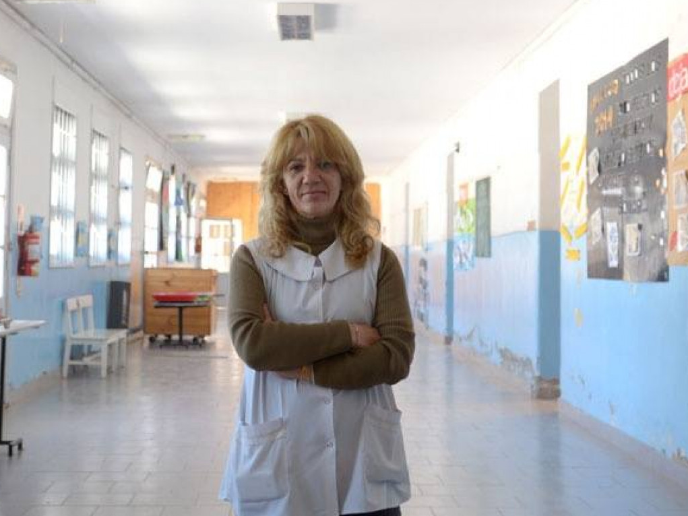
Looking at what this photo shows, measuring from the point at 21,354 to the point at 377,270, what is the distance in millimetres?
6193

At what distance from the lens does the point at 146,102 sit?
35.7ft

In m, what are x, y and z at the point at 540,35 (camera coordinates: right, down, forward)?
(1.74, -1.97, 7.37)

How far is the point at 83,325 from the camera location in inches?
367

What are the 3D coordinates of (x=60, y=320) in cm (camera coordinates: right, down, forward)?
(-287, 64, 847)

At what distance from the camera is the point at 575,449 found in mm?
5383

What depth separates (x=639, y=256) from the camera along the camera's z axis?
16.7 feet

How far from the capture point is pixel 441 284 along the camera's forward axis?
12568 mm

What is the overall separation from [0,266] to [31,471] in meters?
2.48

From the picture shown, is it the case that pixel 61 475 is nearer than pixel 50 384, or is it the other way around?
pixel 61 475

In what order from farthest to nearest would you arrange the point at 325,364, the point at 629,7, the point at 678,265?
the point at 629,7 → the point at 678,265 → the point at 325,364

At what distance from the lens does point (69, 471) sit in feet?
15.4

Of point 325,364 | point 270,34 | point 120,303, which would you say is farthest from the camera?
point 120,303

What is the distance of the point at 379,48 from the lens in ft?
25.9

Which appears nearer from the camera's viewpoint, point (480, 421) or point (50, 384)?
point (480, 421)

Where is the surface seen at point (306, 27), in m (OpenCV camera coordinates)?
(-0.31, -1.92, 6.95)

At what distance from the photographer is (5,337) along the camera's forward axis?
4.97m

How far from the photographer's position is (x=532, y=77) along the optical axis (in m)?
7.72

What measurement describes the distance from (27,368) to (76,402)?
0.72 metres

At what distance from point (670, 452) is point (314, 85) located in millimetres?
6154

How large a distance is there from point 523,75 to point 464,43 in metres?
0.76

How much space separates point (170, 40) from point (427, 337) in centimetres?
750

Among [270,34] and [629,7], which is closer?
[629,7]
